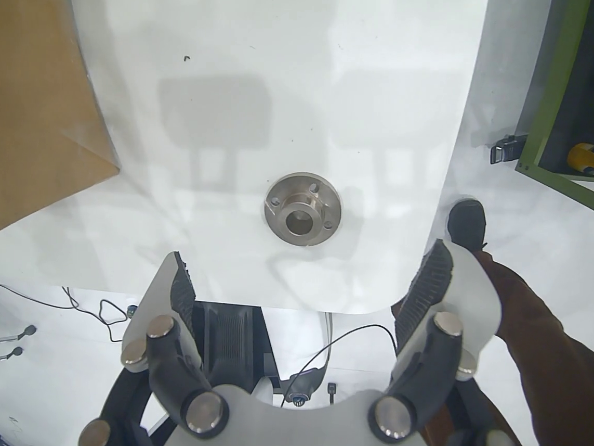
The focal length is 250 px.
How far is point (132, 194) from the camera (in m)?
0.197
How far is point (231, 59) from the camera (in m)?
0.141
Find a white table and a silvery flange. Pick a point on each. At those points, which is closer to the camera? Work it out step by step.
White table: at (293, 55), depth ≈ 13.7 cm
Silvery flange: at (301, 216), depth ≈ 17.4 cm
Compare the depths: 13.7 < 17.4
Closer: white table
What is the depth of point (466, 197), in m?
0.757
